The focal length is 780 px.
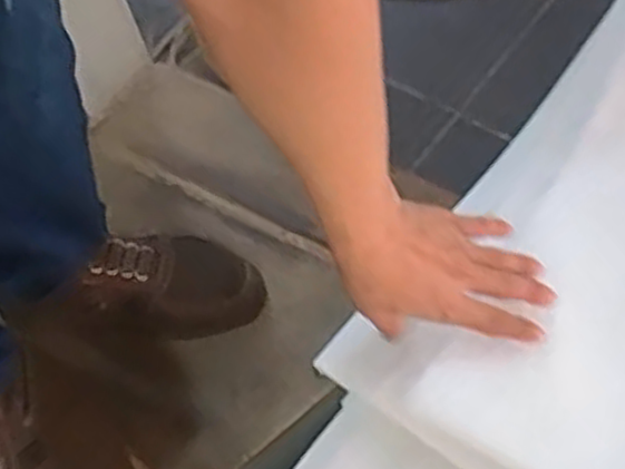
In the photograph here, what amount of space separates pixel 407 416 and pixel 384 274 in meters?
0.151

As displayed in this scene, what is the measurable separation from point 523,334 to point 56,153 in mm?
381

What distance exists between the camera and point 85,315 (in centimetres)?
84.5

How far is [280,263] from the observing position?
0.879m

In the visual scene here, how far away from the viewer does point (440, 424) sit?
0.623 metres

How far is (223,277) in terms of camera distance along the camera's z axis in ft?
2.778

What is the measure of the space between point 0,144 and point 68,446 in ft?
1.071

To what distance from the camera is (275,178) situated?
0.962m

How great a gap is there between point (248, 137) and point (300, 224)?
0.165 m

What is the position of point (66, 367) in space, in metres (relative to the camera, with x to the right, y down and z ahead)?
(-0.244, 0.141, 0.832)

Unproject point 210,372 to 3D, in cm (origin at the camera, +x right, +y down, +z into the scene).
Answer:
(-10.0, 14.6, 81.5)

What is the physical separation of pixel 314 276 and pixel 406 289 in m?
0.300

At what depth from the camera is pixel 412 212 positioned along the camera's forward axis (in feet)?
1.941

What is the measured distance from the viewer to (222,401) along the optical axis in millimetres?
793

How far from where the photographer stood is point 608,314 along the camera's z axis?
0.681m

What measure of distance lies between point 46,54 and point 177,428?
378mm

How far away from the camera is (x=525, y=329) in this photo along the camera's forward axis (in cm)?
61.0

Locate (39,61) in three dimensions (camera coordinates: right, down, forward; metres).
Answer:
(-0.171, -0.107, 0.566)
